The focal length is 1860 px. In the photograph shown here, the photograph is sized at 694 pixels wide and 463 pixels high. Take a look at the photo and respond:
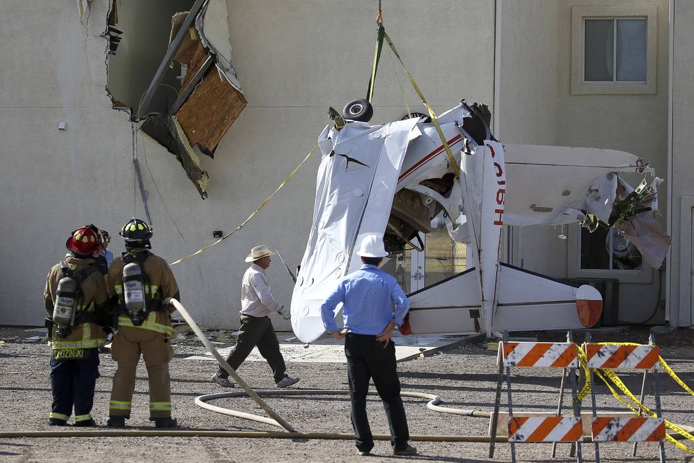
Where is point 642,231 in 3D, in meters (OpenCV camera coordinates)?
(4.42, 0.00, 27.89)

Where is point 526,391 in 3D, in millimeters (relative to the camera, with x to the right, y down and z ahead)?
(2140, 1911, 22219)

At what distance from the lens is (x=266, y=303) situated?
881 inches

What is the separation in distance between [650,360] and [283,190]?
2189 cm

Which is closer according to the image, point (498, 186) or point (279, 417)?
point (279, 417)

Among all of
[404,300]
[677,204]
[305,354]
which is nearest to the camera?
[404,300]

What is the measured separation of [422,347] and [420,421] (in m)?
12.2

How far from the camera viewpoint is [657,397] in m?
13.8

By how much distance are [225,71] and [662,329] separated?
408 inches

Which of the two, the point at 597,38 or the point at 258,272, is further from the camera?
the point at 597,38

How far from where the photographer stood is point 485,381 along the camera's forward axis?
2428 cm

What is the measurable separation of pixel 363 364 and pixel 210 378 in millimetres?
9596

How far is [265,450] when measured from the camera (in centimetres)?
1520

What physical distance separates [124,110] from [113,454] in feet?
71.8

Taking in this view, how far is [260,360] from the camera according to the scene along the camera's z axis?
2809 cm

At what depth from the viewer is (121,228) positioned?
35.8m

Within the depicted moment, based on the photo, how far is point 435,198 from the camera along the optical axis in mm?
23891

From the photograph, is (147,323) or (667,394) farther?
(667,394)

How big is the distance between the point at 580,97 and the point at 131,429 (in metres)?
26.8

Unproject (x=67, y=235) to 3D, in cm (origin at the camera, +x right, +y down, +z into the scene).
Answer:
(-544, 8, 3625)

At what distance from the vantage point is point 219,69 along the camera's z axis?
33.2m

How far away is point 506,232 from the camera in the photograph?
35.1 metres

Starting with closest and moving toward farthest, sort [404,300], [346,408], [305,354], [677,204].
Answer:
[404,300], [346,408], [305,354], [677,204]
